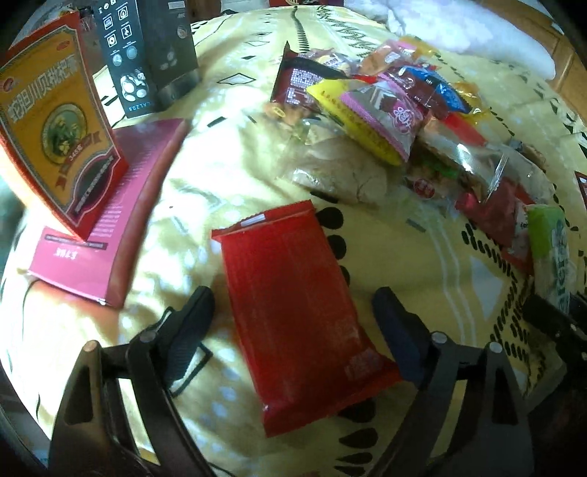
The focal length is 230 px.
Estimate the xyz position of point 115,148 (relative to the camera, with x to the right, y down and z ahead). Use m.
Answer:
(-0.128, -0.062, 0.119)

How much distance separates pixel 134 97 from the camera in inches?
7.16

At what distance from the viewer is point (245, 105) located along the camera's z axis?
0.629 ft

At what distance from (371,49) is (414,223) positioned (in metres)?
0.404

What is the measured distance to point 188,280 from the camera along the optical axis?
11.1 cm

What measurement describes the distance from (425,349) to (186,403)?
10.6 centimetres

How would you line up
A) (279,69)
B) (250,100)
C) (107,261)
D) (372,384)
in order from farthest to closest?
(250,100) → (279,69) → (107,261) → (372,384)

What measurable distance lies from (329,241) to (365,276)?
2.8 cm

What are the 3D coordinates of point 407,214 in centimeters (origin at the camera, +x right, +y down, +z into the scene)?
(7.4, -1.2, 12.8)

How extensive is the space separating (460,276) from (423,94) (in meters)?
0.145

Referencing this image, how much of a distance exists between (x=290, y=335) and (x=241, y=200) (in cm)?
8.5

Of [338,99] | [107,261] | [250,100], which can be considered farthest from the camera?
[250,100]

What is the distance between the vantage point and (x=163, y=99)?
0.193 m

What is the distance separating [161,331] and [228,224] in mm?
73

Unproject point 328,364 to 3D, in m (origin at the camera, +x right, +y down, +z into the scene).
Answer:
(0.017, 0.057, 0.085)

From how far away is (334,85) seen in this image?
0.420 feet

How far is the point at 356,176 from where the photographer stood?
5.53 inches

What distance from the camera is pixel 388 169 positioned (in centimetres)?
14.2

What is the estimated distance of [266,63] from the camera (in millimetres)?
249

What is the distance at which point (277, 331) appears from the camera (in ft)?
0.309

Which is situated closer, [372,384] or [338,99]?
[372,384]

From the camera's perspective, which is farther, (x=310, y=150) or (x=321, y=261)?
(x=310, y=150)
